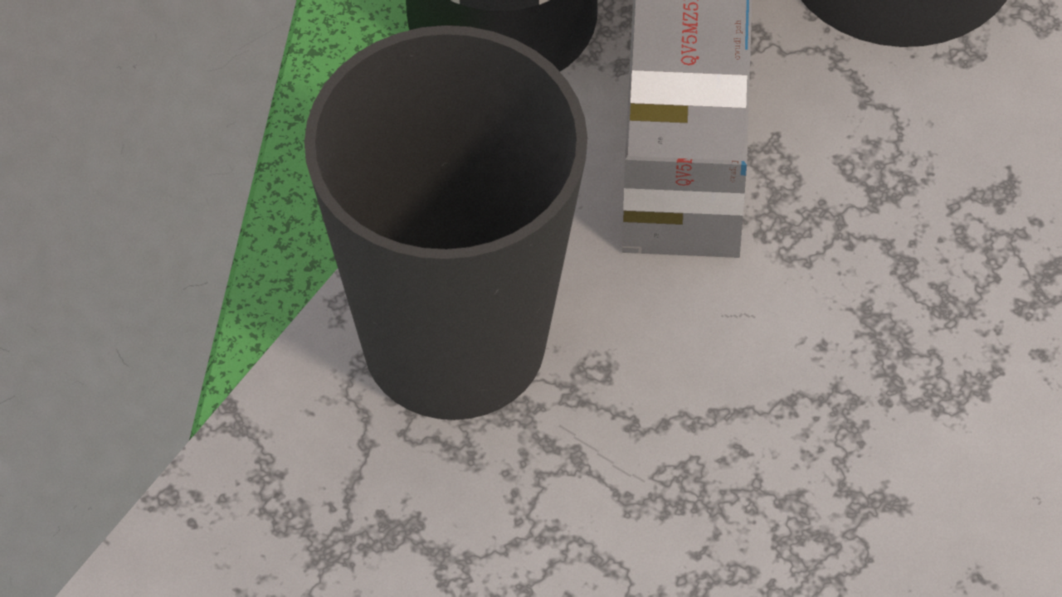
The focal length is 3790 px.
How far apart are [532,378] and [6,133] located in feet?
2.90

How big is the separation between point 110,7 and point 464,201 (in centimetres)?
91.2

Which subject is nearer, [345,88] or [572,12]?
[345,88]

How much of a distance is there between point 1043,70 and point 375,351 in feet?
0.78

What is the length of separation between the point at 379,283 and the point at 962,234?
20.1 cm

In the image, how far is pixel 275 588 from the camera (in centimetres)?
107.9

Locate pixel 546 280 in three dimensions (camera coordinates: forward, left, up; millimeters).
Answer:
(1056, -4, 5)

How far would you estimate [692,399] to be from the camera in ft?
3.65

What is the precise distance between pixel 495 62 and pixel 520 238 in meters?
0.07

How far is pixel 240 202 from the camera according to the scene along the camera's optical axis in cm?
192.3

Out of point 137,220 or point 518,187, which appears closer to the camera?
point 518,187

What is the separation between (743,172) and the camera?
3.604 feet

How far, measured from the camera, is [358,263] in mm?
1037

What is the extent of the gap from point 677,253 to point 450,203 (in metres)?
0.07

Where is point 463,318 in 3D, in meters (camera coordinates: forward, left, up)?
(1.048, 0.019, -0.006)

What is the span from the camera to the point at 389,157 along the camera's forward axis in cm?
108.6

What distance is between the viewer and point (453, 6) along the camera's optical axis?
1142 millimetres

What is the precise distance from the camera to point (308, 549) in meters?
1.09

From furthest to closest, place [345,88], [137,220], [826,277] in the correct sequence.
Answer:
[137,220] > [826,277] > [345,88]

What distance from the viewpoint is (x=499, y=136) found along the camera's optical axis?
1082 millimetres

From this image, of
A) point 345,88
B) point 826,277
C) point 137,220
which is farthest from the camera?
point 137,220

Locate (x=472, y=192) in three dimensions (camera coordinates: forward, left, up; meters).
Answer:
(1.105, 0.017, 0.031)
